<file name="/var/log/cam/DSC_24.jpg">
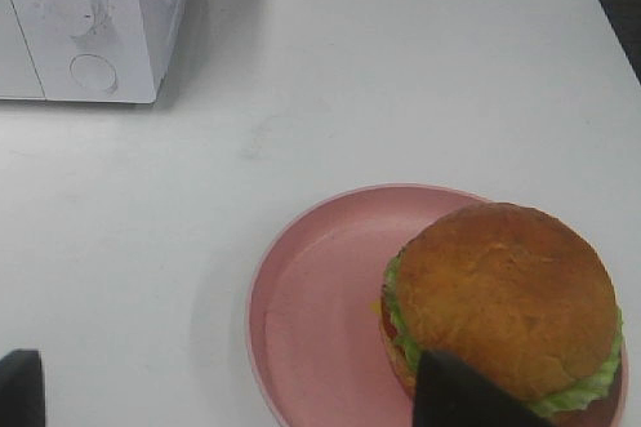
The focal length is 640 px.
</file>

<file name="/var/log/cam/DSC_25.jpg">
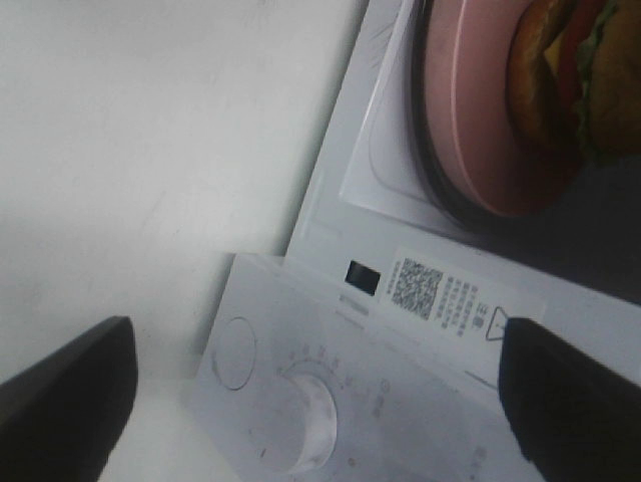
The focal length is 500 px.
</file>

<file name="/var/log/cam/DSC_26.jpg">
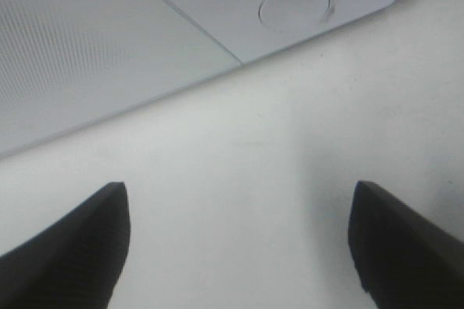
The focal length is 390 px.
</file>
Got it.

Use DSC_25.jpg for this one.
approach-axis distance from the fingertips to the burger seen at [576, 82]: 19 cm.
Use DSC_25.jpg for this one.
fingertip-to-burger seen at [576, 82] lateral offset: Right 15 cm.
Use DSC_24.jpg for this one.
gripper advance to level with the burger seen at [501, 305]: 17 cm.
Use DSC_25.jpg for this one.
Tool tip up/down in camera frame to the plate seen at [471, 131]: Up.
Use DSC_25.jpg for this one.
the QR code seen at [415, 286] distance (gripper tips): 8 cm.
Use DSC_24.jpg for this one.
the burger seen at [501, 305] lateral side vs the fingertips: Right.
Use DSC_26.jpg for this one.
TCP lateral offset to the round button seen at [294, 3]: Right 3 cm.
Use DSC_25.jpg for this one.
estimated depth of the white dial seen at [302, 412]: 20 cm.
